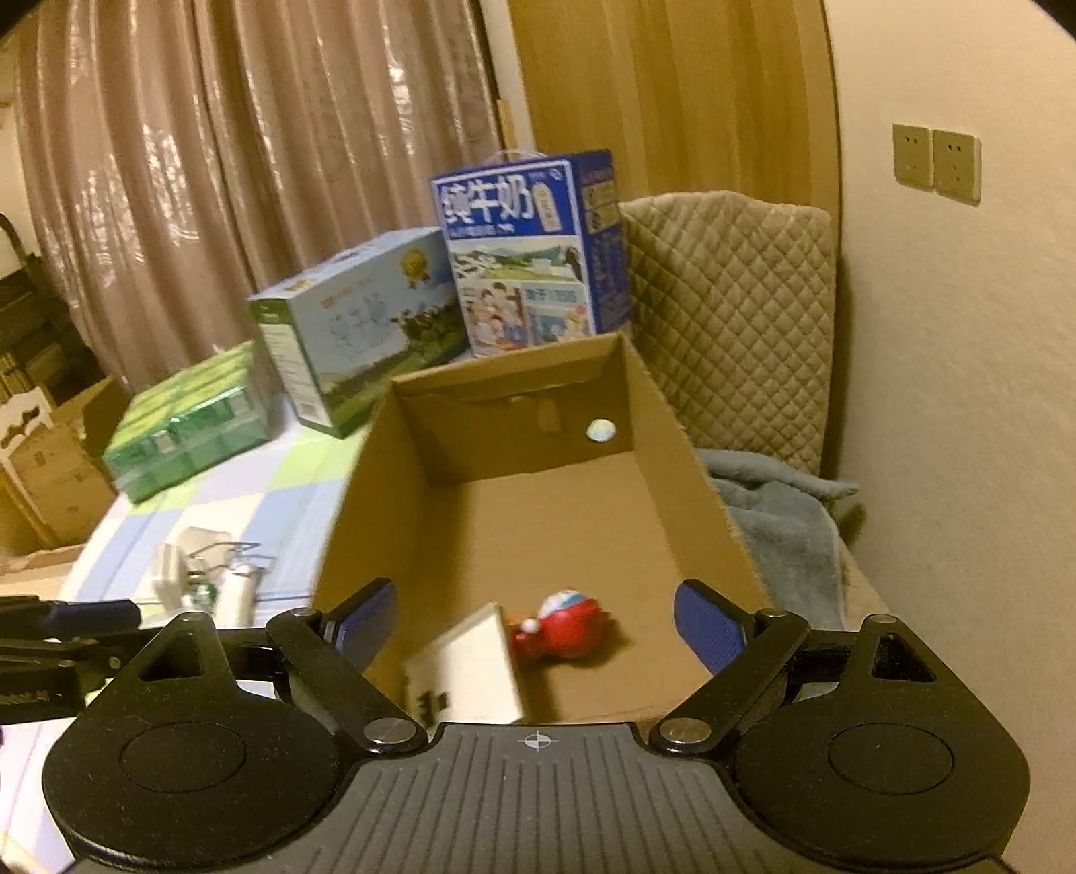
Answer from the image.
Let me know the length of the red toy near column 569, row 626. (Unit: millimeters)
about 64 millimeters

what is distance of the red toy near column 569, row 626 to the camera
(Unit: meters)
about 0.301 meters

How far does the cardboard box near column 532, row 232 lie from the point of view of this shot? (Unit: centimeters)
about 54.9 centimeters

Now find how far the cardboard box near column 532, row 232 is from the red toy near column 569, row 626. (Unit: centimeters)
about 44.9 centimeters

